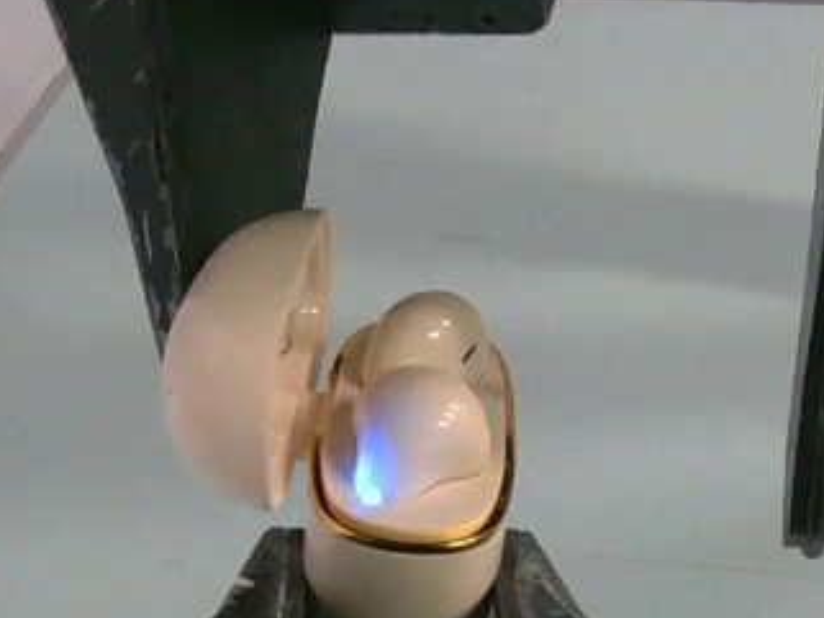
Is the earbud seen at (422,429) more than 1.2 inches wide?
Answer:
No
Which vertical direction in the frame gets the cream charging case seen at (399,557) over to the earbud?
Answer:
up
